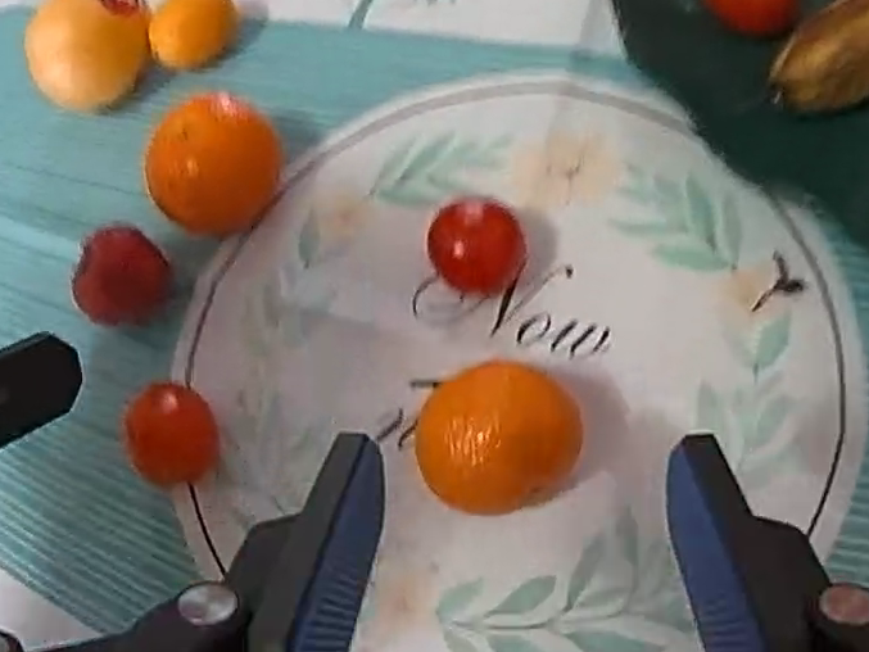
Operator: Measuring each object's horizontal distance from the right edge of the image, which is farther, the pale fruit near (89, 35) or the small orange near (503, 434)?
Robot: the pale fruit
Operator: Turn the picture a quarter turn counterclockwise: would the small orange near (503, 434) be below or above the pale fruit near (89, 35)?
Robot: above
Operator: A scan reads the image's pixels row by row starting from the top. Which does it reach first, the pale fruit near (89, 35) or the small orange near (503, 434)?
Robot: the pale fruit
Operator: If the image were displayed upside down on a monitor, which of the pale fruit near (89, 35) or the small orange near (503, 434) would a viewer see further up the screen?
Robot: the small orange
